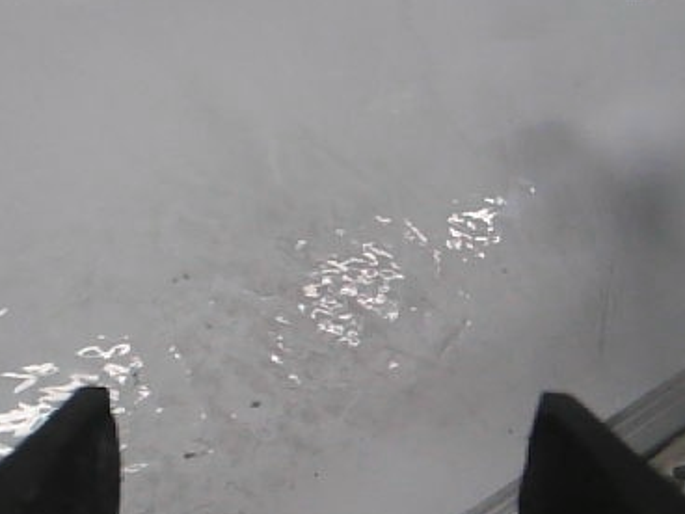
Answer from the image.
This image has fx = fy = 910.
**Question:** What's the z-distance of the spot seen at x=289, y=60 from the camera (m)?
**Answer:** 0.308 meters

**Question:** Which has more distance from the camera: the point at x=470, y=81 or the point at x=216, y=352?
**Answer:** The point at x=470, y=81

**Question:** what is distance of the point at x=127, y=183 to the camera
I need it in m.
**Answer:** 0.268 meters

**Question:** How far is the point at x=272, y=423 from where the picture was taken (m)?
**Answer:** 0.284 meters

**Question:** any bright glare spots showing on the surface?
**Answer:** Yes, several patches.

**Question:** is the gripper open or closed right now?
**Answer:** Open.

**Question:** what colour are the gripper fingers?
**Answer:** They're black.

